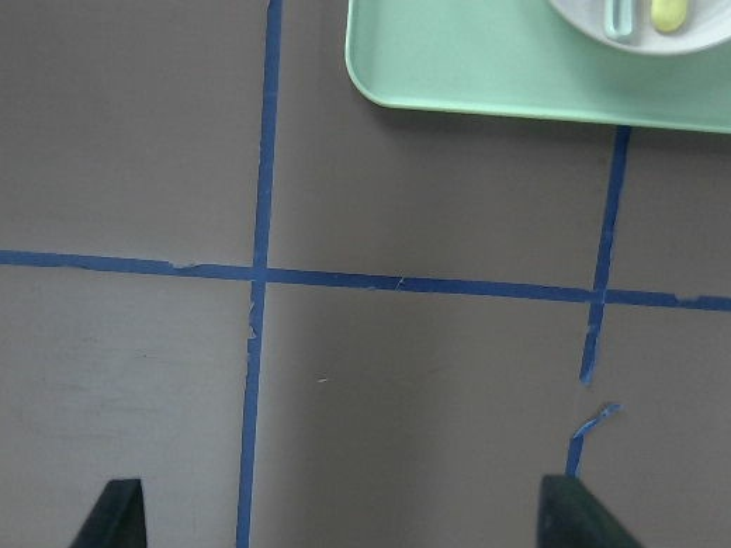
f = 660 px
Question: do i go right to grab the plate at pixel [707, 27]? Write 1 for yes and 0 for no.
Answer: 1

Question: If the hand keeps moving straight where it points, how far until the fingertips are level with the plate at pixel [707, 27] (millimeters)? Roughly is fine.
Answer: approx. 308 millimetres

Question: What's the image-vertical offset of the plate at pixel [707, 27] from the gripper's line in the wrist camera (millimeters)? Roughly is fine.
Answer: up: 178 millimetres

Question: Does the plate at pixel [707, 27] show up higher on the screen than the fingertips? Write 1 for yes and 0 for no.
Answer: 1

